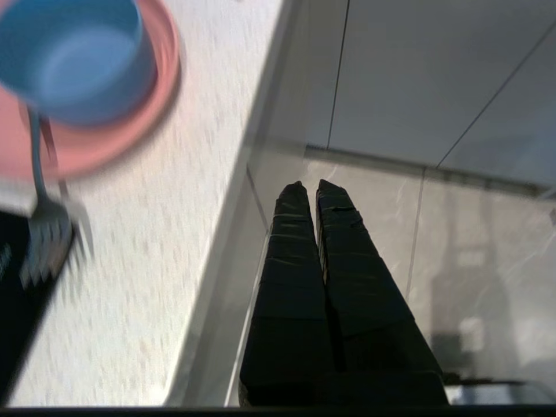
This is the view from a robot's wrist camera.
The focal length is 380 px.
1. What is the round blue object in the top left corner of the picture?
It is a blue bowl.
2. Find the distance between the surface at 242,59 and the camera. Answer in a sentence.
Seen from the camera, the surface at 242,59 lies at a depth of 31.0 centimetres.
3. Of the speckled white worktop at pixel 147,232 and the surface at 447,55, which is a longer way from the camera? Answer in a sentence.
Measured from the camera, the farther of the speckled white worktop at pixel 147,232 and the surface at 447,55 is the surface at 447,55.
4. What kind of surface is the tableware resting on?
A white speckled countertop
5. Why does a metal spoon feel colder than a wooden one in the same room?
Metal conducts heat away from your hand faster than wood does.
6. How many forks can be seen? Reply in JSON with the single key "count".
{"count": 1}
